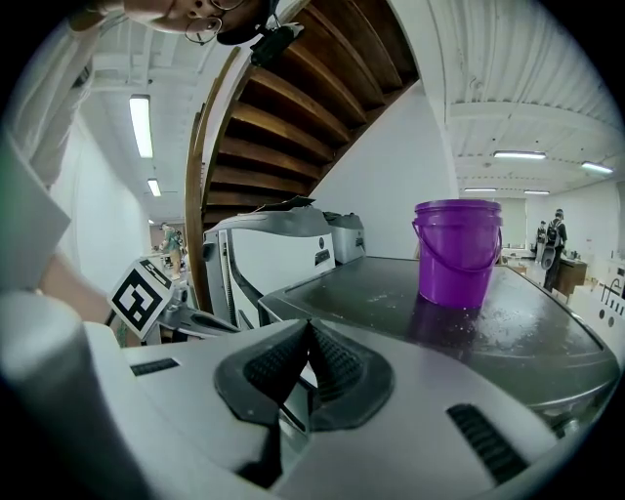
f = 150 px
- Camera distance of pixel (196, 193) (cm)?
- Close to 112 centimeters.
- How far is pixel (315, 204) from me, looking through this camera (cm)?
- The camera is 184 centimeters from pixel (315, 204).
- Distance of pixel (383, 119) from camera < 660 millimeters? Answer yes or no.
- no
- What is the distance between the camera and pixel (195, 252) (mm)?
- Looks like 1159 millimeters.
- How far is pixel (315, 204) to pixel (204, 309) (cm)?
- Approximately 174 centimeters.
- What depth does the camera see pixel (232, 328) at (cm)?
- 21 centimeters.
